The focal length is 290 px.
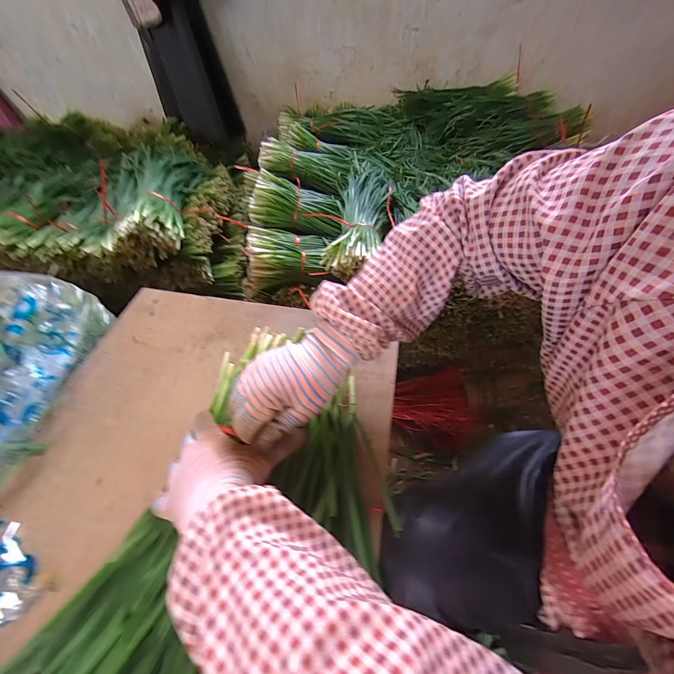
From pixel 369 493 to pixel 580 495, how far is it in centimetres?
19.7

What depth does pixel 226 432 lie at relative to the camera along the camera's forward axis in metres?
0.31

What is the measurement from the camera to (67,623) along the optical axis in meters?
0.27

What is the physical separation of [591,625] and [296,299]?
0.67 meters

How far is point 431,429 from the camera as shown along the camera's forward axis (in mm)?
747

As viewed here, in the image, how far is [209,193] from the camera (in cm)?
81.7

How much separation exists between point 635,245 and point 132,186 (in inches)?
39.02

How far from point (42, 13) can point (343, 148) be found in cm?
116.8

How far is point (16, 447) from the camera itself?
1.138ft

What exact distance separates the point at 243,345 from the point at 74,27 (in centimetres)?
151.8

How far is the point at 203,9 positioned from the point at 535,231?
1432mm

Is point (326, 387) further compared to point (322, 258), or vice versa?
point (322, 258)

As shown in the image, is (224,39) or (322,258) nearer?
(322,258)

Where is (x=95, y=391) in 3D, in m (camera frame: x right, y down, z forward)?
(-0.354, 0.080, 0.426)

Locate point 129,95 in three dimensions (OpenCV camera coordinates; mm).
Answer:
(-864, -1009, 1213)

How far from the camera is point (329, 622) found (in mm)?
152

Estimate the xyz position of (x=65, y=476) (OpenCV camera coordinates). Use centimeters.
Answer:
(-33.8, 17.4, 36.1)

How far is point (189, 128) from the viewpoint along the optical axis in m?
1.26

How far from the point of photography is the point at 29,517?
0.33m

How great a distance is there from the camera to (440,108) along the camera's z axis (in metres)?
1.21

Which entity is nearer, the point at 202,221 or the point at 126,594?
the point at 126,594

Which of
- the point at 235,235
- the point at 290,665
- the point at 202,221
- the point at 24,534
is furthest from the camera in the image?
the point at 235,235

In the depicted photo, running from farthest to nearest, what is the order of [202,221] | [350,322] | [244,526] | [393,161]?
[393,161], [202,221], [350,322], [244,526]
